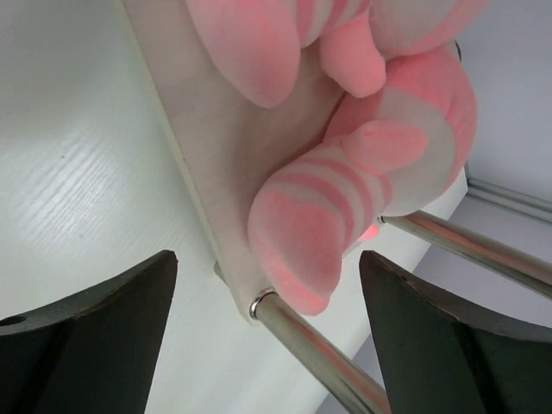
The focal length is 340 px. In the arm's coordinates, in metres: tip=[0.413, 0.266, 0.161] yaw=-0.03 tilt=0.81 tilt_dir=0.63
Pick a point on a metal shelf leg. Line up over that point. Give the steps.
Metal shelf leg: at (328, 363)
Spot straight below the gripper: (149, 178)
Offset right in the image: about 0.055 m
Offset up in the image: about -0.106 m
Image right, in the arm's axes = (cos(yaw), sin(yaw)) = (cos(-0.03), sin(-0.03)) = (1.000, -0.030)
Image up, in the arm's axes = (-sin(yaw), cos(yaw)) = (0.030, 1.000)
Move = offset right * image right + offset up * image up = 0.055 * (1.000, -0.030) + (-0.106) * (0.030, 1.000) = (0.052, -0.108) m
Target = tip + move = (0.413, 0.266) + (0.052, -0.108) = (0.465, 0.158) m
Distance to move = sqrt(0.052^2 + (-0.108)^2) = 0.120 m
Lined up already (within 0.02 m)? 0.120 >= 0.02, so no
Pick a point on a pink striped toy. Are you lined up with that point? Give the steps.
Pink striped toy: at (379, 147)
Spot straight below the gripper: (149, 178)
Offset right in the image: about 0.082 m
Offset up in the image: about 0.036 m
Image right, in the arm's axes = (cos(yaw), sin(yaw)) = (cos(-0.03), sin(-0.03)) = (1.000, -0.030)
Image up, in the arm's axes = (-sin(yaw), cos(yaw)) = (0.030, 1.000)
Move = offset right * image right + offset up * image up = 0.082 * (1.000, -0.030) + 0.036 * (0.030, 1.000) = (0.083, 0.034) m
Target = tip + move = (0.413, 0.266) + (0.083, 0.034) = (0.496, 0.300) m
Distance to move = sqrt(0.083^2 + 0.034^2) = 0.090 m
Lined up (within 0.02 m)? 0.090 >= 0.02, so no
